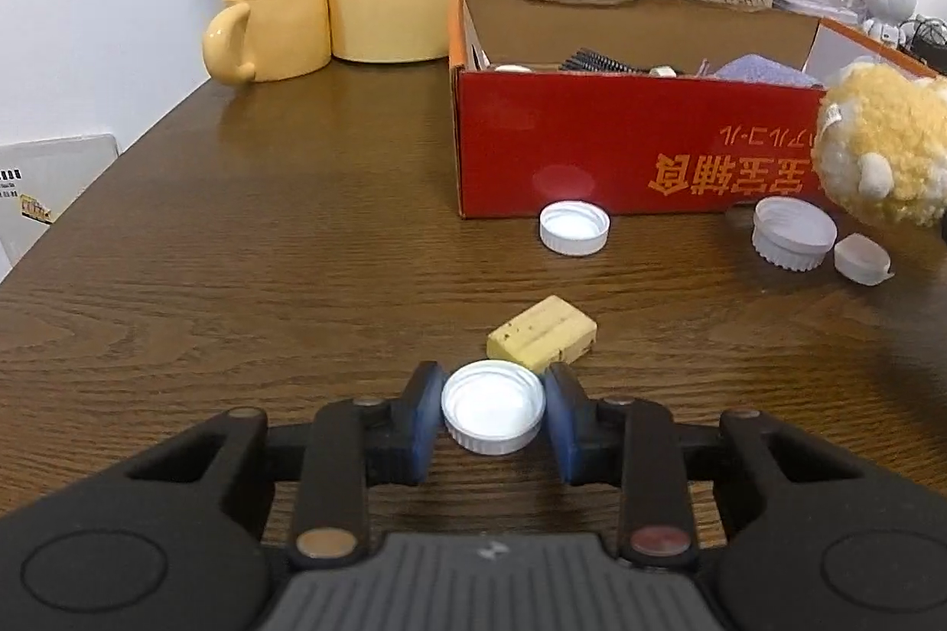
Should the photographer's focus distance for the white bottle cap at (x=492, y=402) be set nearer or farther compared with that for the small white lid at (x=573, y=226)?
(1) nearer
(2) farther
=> (1)
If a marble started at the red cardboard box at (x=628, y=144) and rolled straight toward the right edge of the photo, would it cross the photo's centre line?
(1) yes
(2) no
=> (2)
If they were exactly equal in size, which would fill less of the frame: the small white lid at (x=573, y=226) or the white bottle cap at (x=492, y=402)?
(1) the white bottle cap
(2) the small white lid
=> (2)
